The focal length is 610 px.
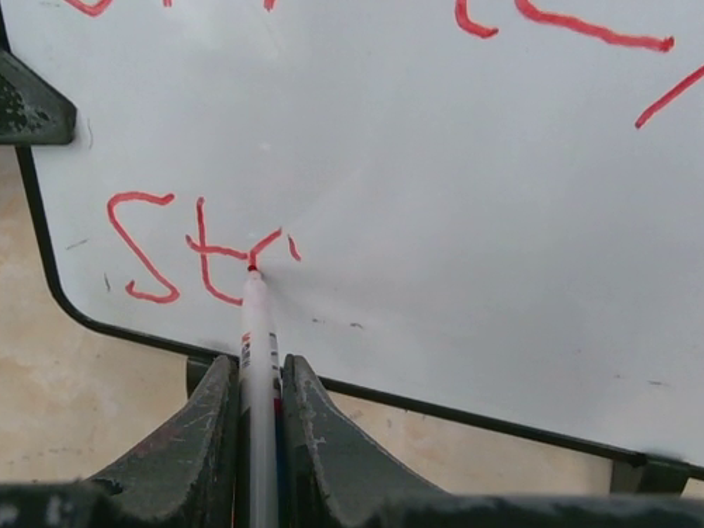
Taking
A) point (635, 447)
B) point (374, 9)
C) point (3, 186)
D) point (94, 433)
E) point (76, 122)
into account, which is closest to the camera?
point (374, 9)

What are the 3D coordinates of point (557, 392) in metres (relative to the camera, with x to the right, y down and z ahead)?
(0.065, 0.041, 0.201)

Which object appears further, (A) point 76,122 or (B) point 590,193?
(A) point 76,122

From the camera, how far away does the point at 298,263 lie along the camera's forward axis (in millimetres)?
196

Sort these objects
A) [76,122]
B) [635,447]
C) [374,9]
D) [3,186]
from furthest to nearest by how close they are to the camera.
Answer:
[3,186], [635,447], [76,122], [374,9]

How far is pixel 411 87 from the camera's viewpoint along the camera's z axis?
0.159 meters

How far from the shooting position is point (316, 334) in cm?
21.0

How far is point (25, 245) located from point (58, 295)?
0.182 feet

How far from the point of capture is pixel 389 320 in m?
0.200

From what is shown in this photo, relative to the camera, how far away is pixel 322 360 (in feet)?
0.706

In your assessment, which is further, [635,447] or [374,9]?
[635,447]

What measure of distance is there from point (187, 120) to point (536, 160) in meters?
0.098

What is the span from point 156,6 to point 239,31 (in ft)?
0.079

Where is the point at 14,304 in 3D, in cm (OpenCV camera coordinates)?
(-15.1, 1.8, 25.5)

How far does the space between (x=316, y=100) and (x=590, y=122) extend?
0.069 m

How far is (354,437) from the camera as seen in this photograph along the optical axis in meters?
0.097

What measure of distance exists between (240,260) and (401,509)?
169 millimetres

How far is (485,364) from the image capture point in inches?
7.92

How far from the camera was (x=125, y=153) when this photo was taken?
0.614 feet

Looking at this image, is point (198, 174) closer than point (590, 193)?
No

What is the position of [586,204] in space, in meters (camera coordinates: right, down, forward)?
(0.061, -0.015, 0.167)

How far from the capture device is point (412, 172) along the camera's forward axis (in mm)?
172

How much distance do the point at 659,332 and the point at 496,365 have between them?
0.047m
